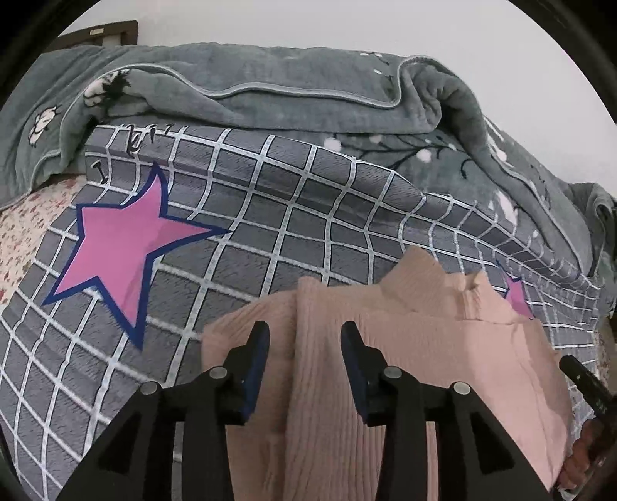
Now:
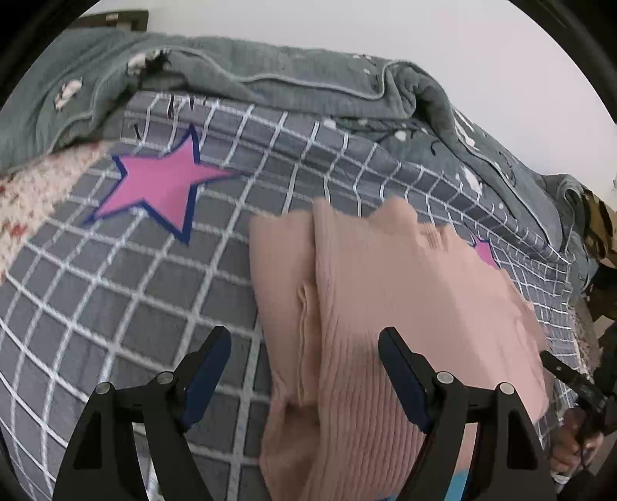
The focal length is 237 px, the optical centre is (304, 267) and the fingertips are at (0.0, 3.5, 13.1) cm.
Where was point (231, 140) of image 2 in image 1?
[204, 178]
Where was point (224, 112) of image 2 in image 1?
[191, 142]
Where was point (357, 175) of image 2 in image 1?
[369, 214]
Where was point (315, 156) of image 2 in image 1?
[313, 192]
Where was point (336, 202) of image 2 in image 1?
[339, 257]
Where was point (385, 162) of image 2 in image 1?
[406, 195]
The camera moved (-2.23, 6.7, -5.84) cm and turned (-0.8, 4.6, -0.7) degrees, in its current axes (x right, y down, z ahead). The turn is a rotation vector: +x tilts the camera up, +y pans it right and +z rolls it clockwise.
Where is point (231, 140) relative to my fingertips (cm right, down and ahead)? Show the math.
Same point in image 1: (204, 178)
Lens distortion: noticeable, but triangulation still works here
With the camera's turn undone = (204, 178) rotated by (0.8, -4.6, 0.7) degrees = (181, 169)
Parallax in x = 181 - 231 = -50 px
Pixels from centre = 181 - 304 = -123 px
Depth = (focal length × move right - pixels from centre × move ahead) / parallax = (237 × (-2.23) - (-123) × (-5.84)) / (-50) = (-528.51 - 718.32) / (-50) = -1246.83 / (-50) = 24.9 cm
Right of the camera ≈ -9.0 cm
Down from the camera ≈ -15.5 cm
From the fingertips = (right, down, depth) - fingertips = (-9.0, -15.5, 24.9) - (0.0, 3.5, 13.1) = (-9.0, -19.0, 11.8) cm
Would the fingertips close on that exact spot? no
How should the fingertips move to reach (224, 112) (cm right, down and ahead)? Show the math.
Same point in image 1: (191, 142)
Lens distortion: noticeable, but triangulation still works here
With the camera's turn undone = (191, 142) rotated by (0.8, -4.6, 0.7) degrees = (167, 131)
Parallax in x = 167 - 224 = -57 px
Pixels from centre = 167 - 304 = -137 px
Depth = (focal length × move right - pixels from centre × move ahead) / parallax = (237 × (-2.23) - (-137) × (-5.84)) / (-57) = (-528.51 - 800.08) / (-57) = -1328.59 / (-57) = 23.3 cm
Right of the camera ≈ -9.9 cm
Down from the camera ≈ -19.1 cm
From the fingertips = (right, down, depth) - fingertips = (-9.9, -19.1, 23.3) - (0.0, 3.5, 13.1) = (-9.9, -22.6, 10.2) cm
Would the fingertips close on that exact spot? no
